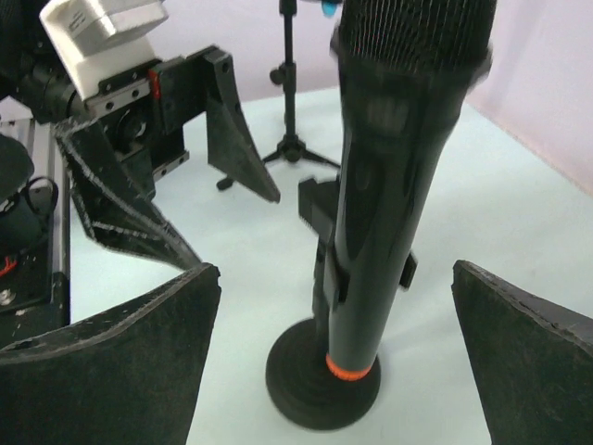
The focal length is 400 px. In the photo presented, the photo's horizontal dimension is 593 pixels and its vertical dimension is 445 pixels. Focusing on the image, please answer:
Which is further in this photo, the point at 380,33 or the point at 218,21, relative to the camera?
the point at 218,21

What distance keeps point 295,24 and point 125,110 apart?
0.57 m

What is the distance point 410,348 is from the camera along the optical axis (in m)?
0.40

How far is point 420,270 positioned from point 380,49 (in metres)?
0.40

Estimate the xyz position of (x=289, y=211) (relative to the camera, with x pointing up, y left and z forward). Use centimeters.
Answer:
(1.4, 0.8, 54.4)

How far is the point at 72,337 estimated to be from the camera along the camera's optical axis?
82 millimetres

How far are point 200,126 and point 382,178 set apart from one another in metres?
0.61

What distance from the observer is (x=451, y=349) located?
1.297 ft

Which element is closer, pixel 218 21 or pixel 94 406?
pixel 94 406

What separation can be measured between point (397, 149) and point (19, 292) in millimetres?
468

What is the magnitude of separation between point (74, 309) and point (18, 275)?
8.1 cm

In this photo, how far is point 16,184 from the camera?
43.0cm

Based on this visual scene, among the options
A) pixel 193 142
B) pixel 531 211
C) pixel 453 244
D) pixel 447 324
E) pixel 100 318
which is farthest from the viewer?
pixel 193 142

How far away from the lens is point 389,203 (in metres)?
0.15

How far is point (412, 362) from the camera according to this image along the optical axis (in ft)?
1.27

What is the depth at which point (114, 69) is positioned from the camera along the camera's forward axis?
10.18 inches

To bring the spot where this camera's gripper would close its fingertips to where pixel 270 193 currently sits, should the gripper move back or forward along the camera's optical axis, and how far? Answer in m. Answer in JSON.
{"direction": "forward", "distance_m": 0.188}

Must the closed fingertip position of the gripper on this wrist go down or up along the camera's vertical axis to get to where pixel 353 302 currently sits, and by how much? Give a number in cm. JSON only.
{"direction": "down", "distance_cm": 2.3}

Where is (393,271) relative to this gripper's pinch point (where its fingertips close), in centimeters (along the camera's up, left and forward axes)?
(-0.5, -3.0, 3.2)

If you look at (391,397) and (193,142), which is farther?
(193,142)

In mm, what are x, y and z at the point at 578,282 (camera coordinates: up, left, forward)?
(-73, -343, 449)

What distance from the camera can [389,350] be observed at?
0.40 m

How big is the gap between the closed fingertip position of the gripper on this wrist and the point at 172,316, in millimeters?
62

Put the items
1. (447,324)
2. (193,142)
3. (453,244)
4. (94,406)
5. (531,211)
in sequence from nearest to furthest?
(94,406) < (447,324) < (453,244) < (531,211) < (193,142)

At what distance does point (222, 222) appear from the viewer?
0.53 meters

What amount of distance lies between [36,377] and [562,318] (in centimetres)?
10.1

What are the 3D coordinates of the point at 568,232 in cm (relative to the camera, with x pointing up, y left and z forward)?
(-1.3, -37.2, 50.8)
